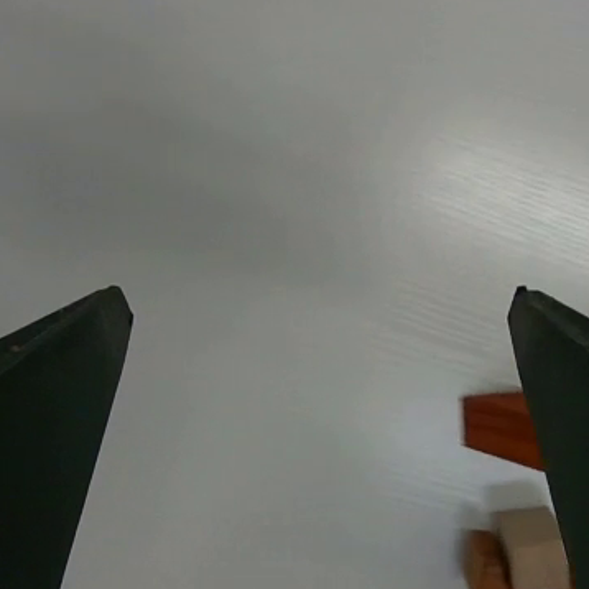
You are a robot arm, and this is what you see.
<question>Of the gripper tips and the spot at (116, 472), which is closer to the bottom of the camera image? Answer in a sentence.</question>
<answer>The spot at (116, 472) is nearer the bottom of the camera image than the gripper tips.</answer>
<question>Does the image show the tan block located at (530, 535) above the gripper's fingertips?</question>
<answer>No.</answer>
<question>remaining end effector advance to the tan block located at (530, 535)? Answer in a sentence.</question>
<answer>Projected onto the approach axis, the distance from the fingertips to the tan block located at (530, 535) comes to 1.0 centimetres.</answer>
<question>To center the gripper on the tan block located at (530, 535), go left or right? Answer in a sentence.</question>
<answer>To grasp the tan block located at (530, 535), the jaws have to slide right.</answer>
